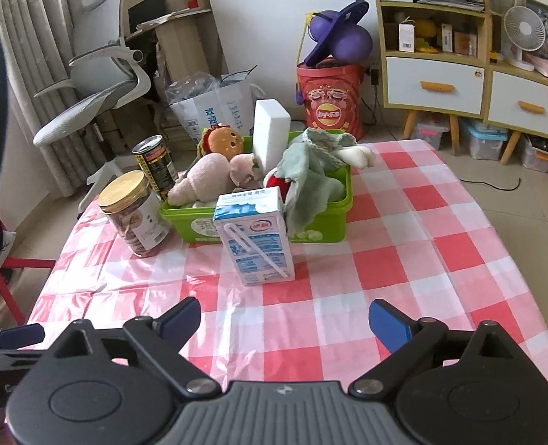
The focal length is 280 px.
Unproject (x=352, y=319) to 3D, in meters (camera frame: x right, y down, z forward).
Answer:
(0.080, 0.098, 0.270)

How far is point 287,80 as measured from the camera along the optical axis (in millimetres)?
1272

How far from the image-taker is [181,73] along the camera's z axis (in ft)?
3.943

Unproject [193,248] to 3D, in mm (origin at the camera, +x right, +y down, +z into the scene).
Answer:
(-115, 37, 396)

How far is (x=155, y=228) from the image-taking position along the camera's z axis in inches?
15.50

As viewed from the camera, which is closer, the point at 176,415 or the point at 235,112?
the point at 176,415

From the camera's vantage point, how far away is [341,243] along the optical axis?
0.350 meters

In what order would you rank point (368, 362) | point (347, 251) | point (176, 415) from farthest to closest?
point (347, 251) → point (368, 362) → point (176, 415)

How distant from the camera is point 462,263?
28.4 cm

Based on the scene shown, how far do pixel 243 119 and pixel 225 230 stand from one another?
1.035 meters

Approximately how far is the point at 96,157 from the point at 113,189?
145.0 centimetres

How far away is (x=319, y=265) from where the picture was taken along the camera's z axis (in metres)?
0.332

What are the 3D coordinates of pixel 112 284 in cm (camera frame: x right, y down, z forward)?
(-24.7, 9.1, 37.8)

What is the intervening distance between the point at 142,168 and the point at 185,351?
289 mm

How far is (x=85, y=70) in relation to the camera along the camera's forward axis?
3.383 ft

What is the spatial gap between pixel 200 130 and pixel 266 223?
102.5 cm

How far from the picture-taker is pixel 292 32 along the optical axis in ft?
3.571

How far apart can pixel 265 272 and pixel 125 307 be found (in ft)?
0.679

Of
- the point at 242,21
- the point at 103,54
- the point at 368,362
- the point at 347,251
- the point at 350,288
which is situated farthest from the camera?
the point at 242,21

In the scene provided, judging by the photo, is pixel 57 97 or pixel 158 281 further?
pixel 57 97

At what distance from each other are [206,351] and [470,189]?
0.965 m

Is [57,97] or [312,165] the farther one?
[57,97]

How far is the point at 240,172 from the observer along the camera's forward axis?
15.70 inches
